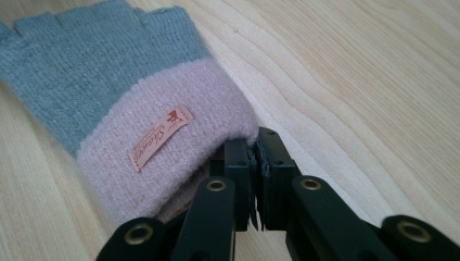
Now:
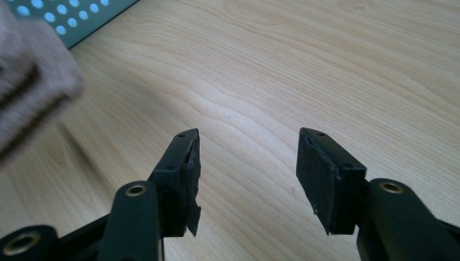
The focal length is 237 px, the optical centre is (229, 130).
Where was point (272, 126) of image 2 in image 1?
[375, 147]
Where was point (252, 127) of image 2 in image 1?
[350, 141]
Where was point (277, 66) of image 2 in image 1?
[389, 68]
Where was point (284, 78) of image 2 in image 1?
[397, 87]
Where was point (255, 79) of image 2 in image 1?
[360, 78]
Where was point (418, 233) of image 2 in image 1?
on the gripper
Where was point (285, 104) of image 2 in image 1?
[394, 123]
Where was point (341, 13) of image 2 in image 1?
out of view
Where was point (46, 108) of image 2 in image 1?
moved
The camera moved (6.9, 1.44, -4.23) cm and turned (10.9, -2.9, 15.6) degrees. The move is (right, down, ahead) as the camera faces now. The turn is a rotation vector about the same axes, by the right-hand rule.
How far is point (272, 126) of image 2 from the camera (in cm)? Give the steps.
Same point in image 1: (375, 147)
Lens distortion: small
Corrected for the turn = (375, 147) rotated by (-10.9, 2.9, -15.6) degrees = (400, 150)
Disparity in x = 400 - 272 = 128 px
Pixels from centre = 400 - 229 = 171 px
Depth = (focal length * move right - pixels from centre * move ahead) / disparity = (237 * 6.9 - 171 * (-4.23)) / 128 = (1635.3 - (-723.33)) / 128 = 2358.63 / 128 = 18.4 cm
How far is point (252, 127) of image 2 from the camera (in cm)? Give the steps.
Same point in image 1: (350, 141)
Lens distortion: small
Corrected for the turn = (350, 141) rotated by (-10.9, 2.9, -15.6) degrees = (372, 151)
Disparity in x = 372 - 252 = 120 px
Pixels from centre = 372 - 229 = 143 px
Depth = (focal length * move right - pixels from centre * move ahead) / disparity = (237 * 6.9 - 143 * (-4.23)) / 120 = (1635.3 - (-604.89)) / 120 = 2240.19 / 120 = 18.7 cm
